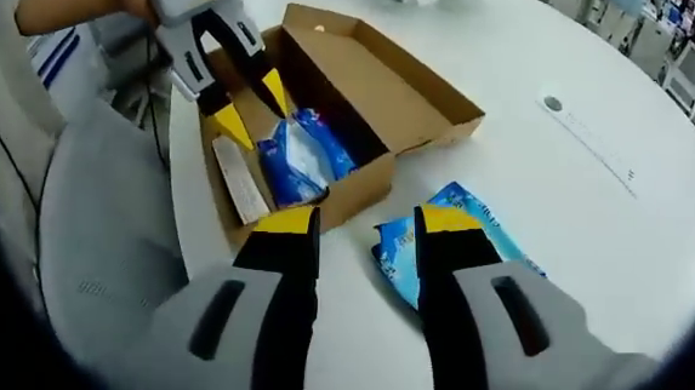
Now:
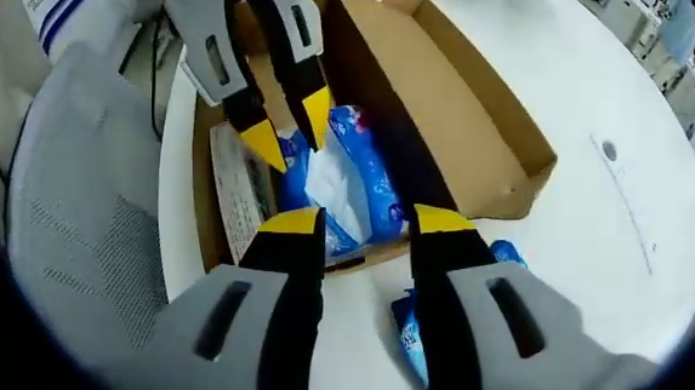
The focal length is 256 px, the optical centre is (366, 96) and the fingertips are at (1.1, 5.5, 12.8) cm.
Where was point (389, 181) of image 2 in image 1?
[347, 153]
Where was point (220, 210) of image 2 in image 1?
[229, 194]
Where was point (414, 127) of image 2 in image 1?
[357, 114]
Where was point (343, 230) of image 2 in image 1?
[318, 186]
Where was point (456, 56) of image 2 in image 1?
[391, 60]
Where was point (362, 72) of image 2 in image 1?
[316, 87]
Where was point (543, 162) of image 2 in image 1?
[471, 118]
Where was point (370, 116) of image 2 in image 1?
[326, 115]
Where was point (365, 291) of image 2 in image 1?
[347, 242]
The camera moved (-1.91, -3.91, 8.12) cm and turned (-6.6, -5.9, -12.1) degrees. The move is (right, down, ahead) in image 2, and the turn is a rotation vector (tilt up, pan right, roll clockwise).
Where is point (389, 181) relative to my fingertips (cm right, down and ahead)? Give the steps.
Same point in image 1: (347, 153)
Lens distortion: small
Without the rotation = (347, 153) rotated by (6.6, 5.9, 12.1) degrees = (365, 120)
Disparity in y = 120 - 181 = -61 px
Pixels from centre = 120 - 96 = 24 px
Depth = (focal length * move down - pixels from centre * move ahead) / disparity = (256 * (-3.91) - 24 * 8.12) / (-61) = (-1000.96 - 194.88) / (-61) = -1195.84 / (-61) = 19.6 cm
Right of the camera ~ 1.9 cm
Down from the camera ~ 6.8 cm
Offset = (right, down, depth) - fingertips = (1.9, 6.8, 19.6) - (1.1, 5.5, 12.8) = (0.8, 1.3, 6.8) cm
Between the fingers? no
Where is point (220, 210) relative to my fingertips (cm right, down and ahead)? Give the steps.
Same point in image 1: (229, 194)
Lens distortion: too large to triangulate
Estimated depth ~ 15.0 cm
Right of the camera ~ -10.5 cm
Down from the camera ~ 8.3 cm
Offset = (right, down, depth) - fingertips = (-10.5, 8.3, 15.0) - (1.1, 5.5, 12.8) = (-11.6, 2.8, 2.2) cm
Between the fingers? no
